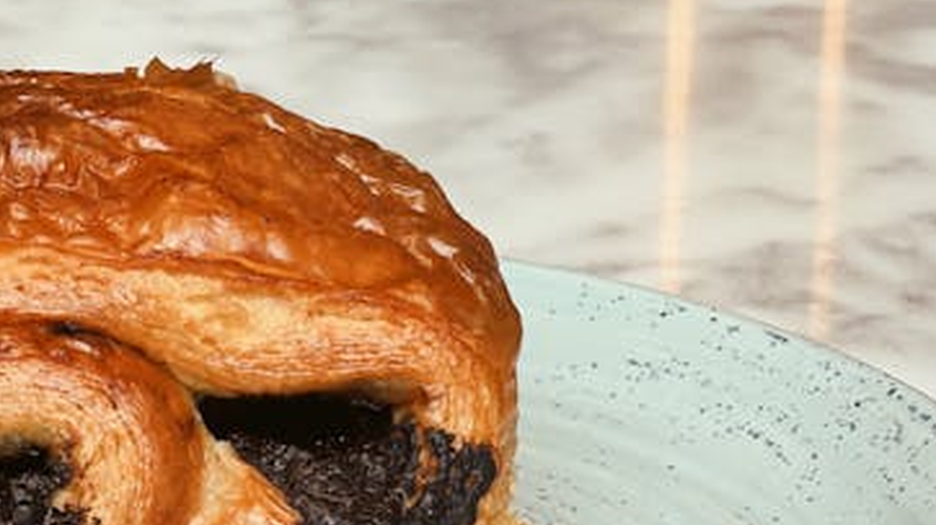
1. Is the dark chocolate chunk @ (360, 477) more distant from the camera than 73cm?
No
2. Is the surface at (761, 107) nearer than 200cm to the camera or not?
Yes
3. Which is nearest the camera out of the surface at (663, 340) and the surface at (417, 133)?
The surface at (663, 340)
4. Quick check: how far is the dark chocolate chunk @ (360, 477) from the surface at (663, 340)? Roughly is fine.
~5cm
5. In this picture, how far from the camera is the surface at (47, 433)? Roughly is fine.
~46cm
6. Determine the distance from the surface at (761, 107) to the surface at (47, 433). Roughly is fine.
~18cm
